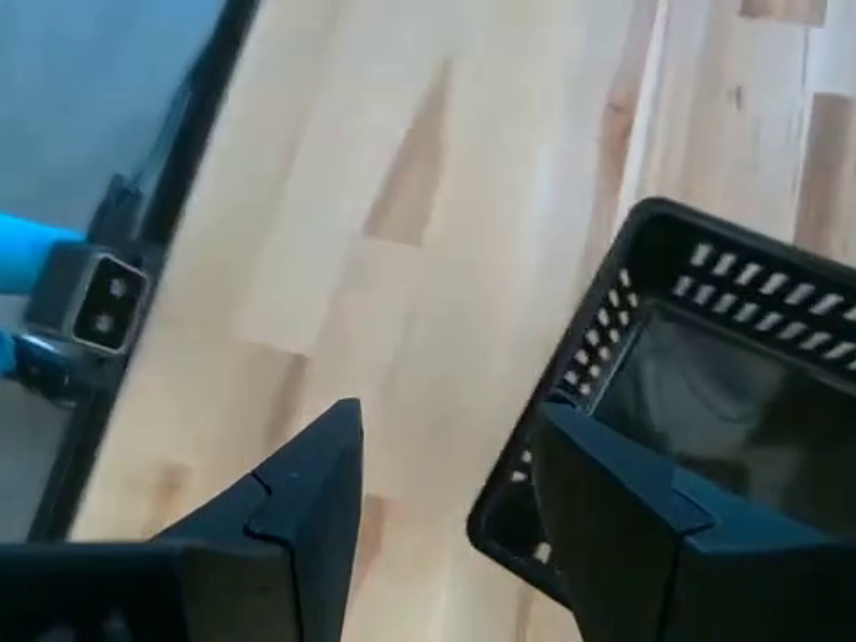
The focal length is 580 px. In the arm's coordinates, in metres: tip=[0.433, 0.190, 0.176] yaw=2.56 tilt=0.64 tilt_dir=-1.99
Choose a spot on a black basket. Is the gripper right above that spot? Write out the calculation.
Black basket: pixel (855, 332)
Where the gripper would land: (462, 458)
Gap right in the picture ≈ 0.171 m
Gap up in the picture ≈ 0.051 m
Picture right, in the arm's axes = (cos(yaw), sin(yaw)) = (cos(2.56), sin(2.56)) = (-0.836, 0.549)
Picture up, in the arm's axes = (-sin(yaw), cos(yaw)) = (-0.549, -0.836)
Move = gap right × picture right + gap up × picture up = 0.171 × (-0.836, 0.549) + 0.051 × (-0.549, -0.836) = (-0.171, 0.051) m
Target = tip + move = (0.433, 0.190) + (-0.171, 0.051) = (0.262, 0.241) m
Length of the move = √((-0.171)² + 0.051²) = 0.178 m
Lined up (within 0.02 m)? 0.178 ≥ 0.02, so no
